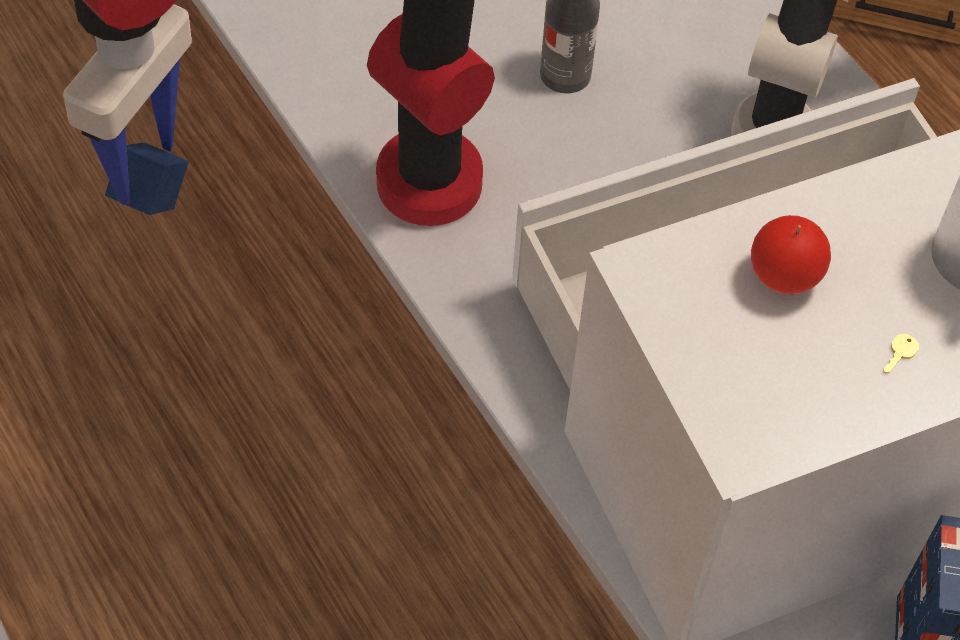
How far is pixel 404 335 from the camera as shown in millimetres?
2779

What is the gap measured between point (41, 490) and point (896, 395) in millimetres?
1497

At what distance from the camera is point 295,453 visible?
2662mm

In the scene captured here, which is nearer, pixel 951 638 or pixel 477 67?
pixel 951 638

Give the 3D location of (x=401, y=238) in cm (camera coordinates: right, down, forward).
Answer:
(-8.5, -8.9, 196.1)

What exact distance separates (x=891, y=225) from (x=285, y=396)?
1.31 m

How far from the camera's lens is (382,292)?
2.82 m

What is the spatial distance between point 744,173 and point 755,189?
0.138 feet

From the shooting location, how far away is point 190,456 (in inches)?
104.49

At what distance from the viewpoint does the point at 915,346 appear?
60.01 inches

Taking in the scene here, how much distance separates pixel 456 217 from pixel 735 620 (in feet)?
1.80

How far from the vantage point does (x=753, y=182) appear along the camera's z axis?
1914mm

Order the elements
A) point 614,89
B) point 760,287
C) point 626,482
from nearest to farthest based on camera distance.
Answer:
point 760,287 → point 626,482 → point 614,89

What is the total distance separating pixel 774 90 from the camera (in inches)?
76.67

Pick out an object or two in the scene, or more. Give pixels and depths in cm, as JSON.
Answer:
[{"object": "key", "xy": [902, 350], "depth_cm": 152.2}]

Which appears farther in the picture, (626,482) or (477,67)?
(477,67)

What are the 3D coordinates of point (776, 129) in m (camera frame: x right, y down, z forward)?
(0.306, -0.197, 1.866)

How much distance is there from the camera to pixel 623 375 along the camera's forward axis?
5.215 ft
